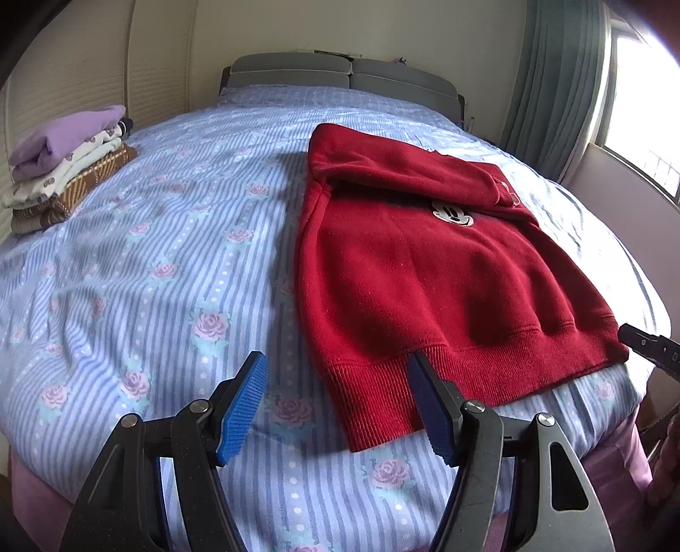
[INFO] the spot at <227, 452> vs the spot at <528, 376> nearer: The spot at <227, 452>.
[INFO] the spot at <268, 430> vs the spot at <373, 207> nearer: The spot at <268, 430>.
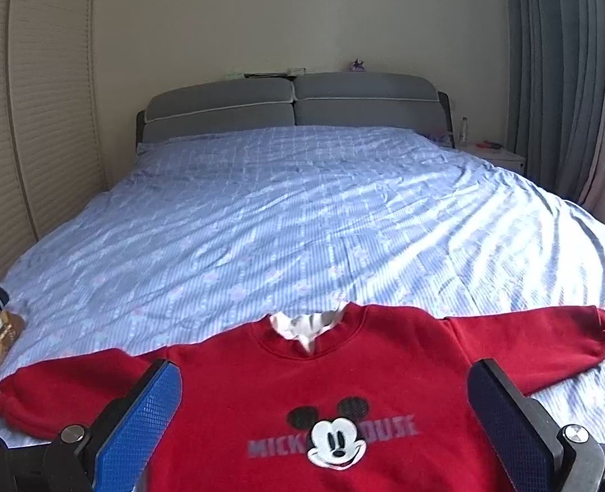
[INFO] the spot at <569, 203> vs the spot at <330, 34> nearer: The spot at <569, 203>.
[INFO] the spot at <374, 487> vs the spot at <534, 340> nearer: The spot at <374, 487>.
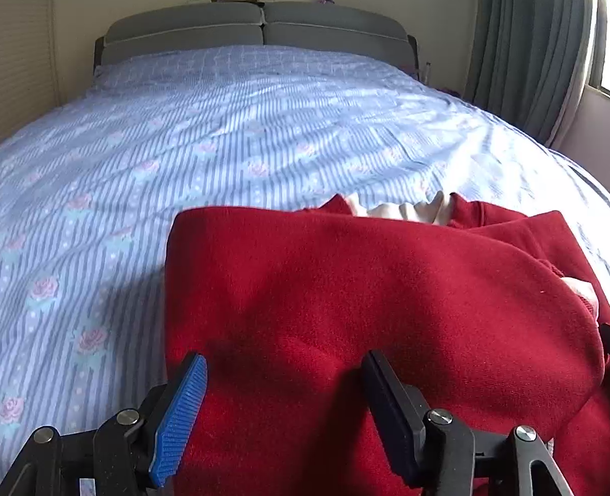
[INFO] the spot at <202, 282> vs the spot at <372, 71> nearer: The spot at <202, 282>.
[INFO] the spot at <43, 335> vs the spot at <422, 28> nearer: The spot at <43, 335>.
